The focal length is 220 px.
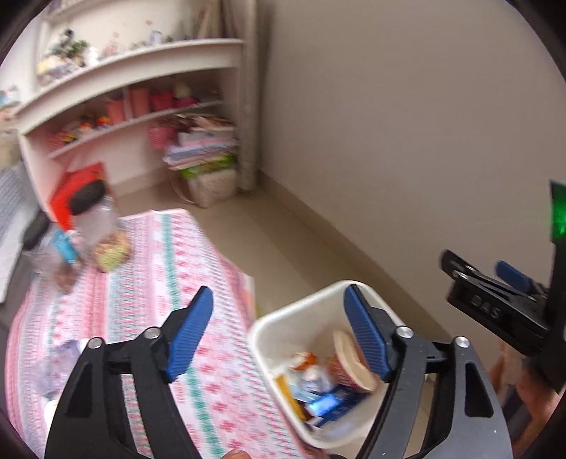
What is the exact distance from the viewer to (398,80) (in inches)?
14.29

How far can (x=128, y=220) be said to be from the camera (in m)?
0.459

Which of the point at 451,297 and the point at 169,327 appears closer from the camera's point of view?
the point at 169,327

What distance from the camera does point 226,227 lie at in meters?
0.868

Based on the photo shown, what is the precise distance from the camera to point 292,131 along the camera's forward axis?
0.780 m

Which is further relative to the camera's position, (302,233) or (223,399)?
(302,233)

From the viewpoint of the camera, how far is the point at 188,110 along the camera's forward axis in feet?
2.951

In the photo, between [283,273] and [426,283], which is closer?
[426,283]

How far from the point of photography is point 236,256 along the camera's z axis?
0.750 m

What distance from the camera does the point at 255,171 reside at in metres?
0.999

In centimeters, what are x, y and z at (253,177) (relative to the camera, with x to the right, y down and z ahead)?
(-12.0, -26.7, 100.1)

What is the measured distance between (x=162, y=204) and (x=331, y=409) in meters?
1.083

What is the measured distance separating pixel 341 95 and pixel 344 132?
0.115 m

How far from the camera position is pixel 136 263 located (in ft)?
1.199

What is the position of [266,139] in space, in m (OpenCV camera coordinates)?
(-0.058, -0.442, 0.953)

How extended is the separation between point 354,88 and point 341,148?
194mm

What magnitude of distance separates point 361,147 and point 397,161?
0.119 metres
